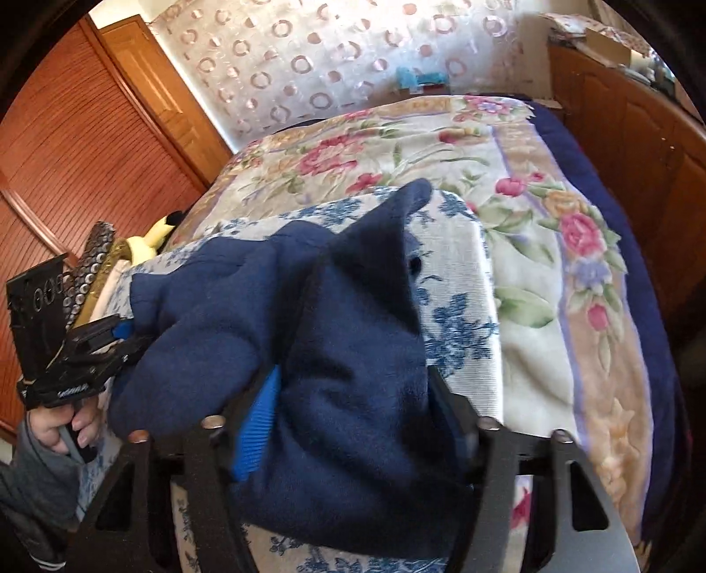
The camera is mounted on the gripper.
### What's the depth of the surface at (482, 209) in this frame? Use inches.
19.0 inches.

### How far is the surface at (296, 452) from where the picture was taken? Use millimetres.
95 millimetres.

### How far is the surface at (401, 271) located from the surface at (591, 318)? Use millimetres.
384 millimetres.

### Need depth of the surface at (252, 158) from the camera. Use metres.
1.049 metres.

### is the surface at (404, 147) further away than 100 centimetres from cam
No.

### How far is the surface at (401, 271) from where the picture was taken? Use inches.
4.7 inches.

